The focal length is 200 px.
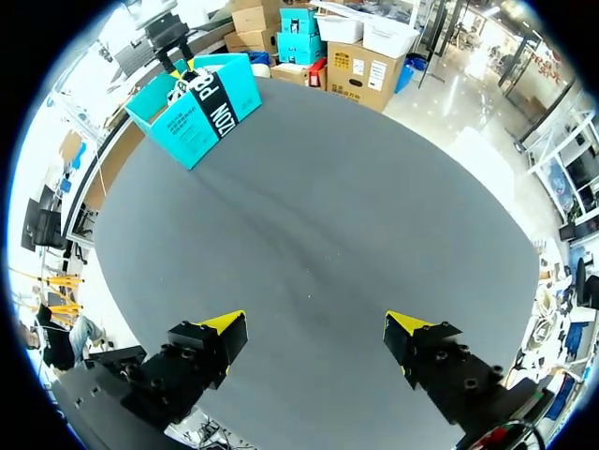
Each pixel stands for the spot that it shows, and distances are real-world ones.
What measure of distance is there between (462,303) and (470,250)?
95 millimetres

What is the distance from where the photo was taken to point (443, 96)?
1.432 meters

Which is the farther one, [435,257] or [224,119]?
[224,119]

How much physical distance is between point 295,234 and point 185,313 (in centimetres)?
23.0

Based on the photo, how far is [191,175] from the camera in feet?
1.077

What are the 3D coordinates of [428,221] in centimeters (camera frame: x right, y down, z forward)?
(19.2, -2.9, 28.7)

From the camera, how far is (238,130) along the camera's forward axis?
35.2cm

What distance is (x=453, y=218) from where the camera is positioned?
0.286 m

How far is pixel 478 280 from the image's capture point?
256 millimetres

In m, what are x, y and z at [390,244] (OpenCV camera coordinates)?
(0.117, 0.008, 0.280)

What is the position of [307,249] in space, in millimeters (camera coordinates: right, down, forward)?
(-7, 16, 283)

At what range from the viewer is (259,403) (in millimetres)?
223

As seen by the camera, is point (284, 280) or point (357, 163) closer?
point (284, 280)

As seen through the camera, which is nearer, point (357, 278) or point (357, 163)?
point (357, 278)

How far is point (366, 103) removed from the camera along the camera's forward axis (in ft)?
4.067

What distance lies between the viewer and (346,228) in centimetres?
28.8

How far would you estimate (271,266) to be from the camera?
27.8cm

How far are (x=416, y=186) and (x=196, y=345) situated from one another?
363 millimetres

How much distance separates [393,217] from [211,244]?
0.295 metres

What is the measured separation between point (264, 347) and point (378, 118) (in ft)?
1.563

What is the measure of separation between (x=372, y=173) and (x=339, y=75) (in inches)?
54.14
